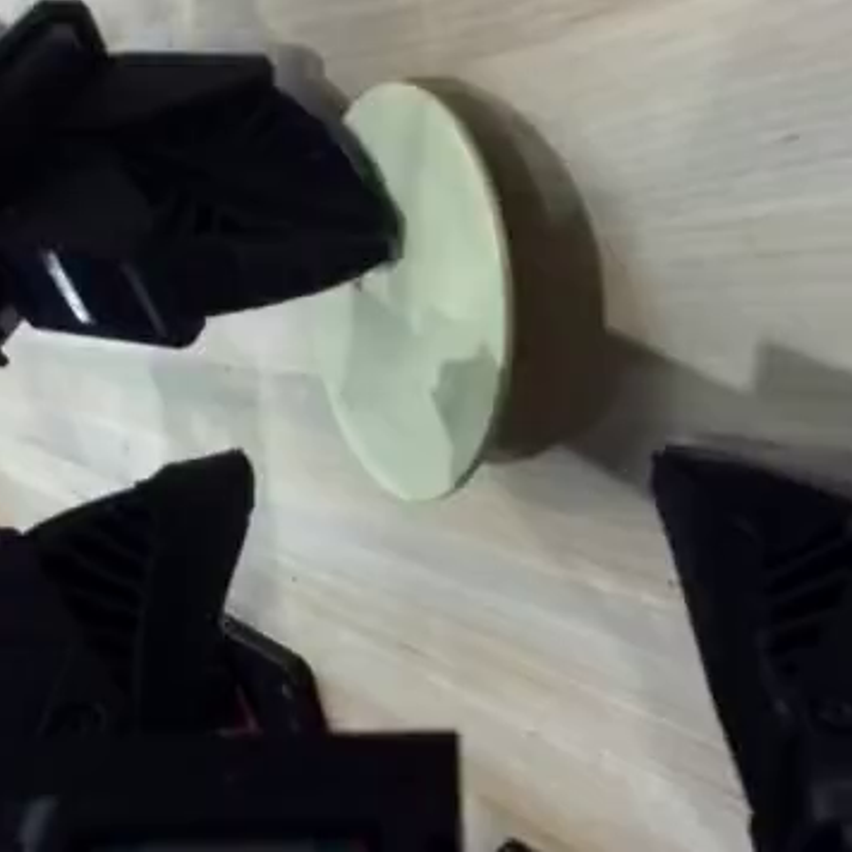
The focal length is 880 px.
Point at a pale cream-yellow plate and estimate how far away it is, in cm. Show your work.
Pixel: (412, 326)
Edges: (412, 84), (412, 498)
Size in pixels = 498 - 84 = 414 px
Actual size ≈ 11.2 cm
Distance from the camera = focal length × actual size / size in pixels = 880 × 11.2 / 414 = 23.8 cm
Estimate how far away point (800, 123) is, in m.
0.166
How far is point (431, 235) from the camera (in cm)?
23.0
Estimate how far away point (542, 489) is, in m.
0.255
